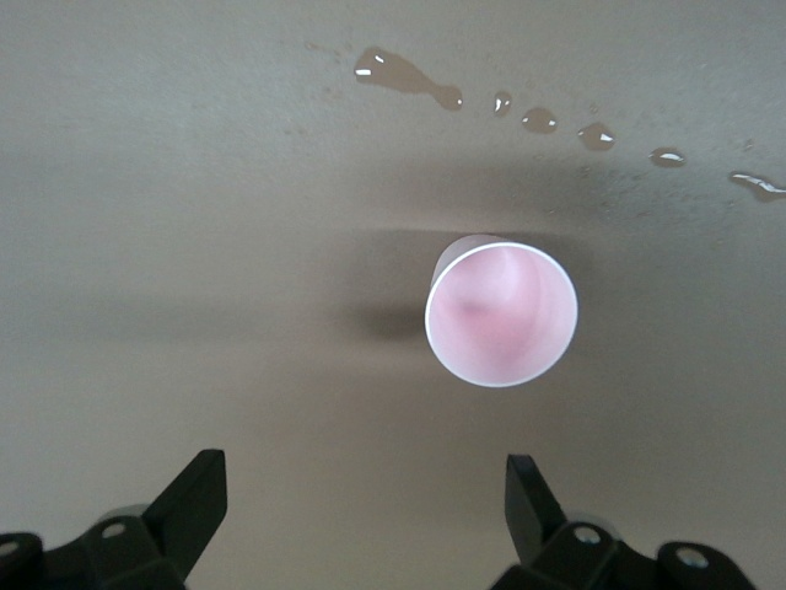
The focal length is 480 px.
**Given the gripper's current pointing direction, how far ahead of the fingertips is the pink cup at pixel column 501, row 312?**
~6.2 in.

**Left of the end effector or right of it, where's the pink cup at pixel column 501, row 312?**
Right.

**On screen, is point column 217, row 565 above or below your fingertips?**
Below.

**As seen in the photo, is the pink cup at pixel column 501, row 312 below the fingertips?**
No.

